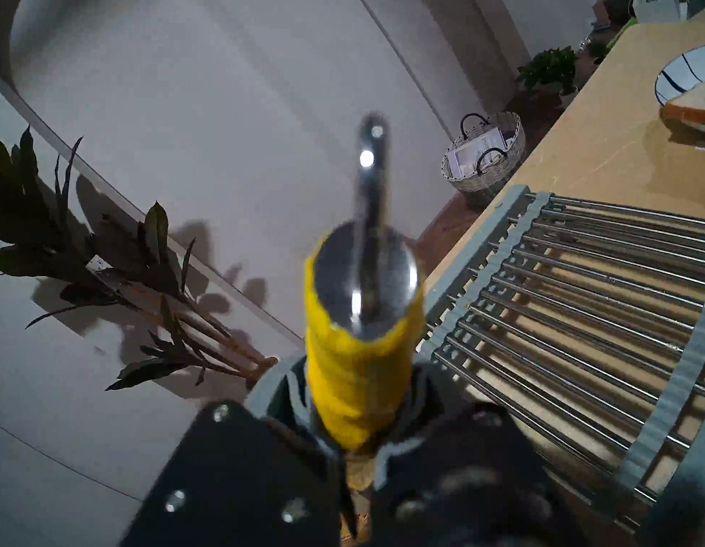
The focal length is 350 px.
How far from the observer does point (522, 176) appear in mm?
468

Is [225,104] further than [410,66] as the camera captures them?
No

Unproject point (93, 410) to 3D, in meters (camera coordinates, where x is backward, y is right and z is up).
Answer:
(-1.526, -1.228, -0.663)

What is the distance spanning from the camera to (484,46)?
186.9cm

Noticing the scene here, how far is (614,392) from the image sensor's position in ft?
0.818

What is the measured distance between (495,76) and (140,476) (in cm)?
308.3

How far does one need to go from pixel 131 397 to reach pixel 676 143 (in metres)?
2.046

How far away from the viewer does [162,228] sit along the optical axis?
122.5cm

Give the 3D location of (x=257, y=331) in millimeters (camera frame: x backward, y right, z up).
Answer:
(-1590, -432, -264)

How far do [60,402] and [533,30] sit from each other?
3.164 metres

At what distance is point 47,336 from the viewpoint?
1.345 metres

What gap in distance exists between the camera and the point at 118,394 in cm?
155.8

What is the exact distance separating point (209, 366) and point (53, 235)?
705 mm

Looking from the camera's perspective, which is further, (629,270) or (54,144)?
(54,144)

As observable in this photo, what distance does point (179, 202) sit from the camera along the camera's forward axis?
145.7 cm

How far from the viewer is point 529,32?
68.52 inches

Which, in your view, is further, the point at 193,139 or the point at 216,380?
the point at 216,380
